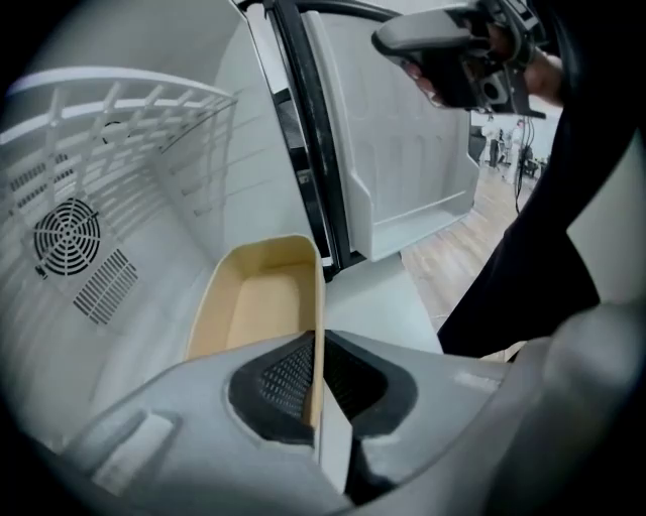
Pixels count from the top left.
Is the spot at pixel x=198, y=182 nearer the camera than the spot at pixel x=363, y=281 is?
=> Yes.
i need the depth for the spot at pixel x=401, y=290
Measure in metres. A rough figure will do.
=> Around 0.29 metres.
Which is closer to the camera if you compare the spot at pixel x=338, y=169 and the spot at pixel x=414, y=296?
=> The spot at pixel x=338, y=169.
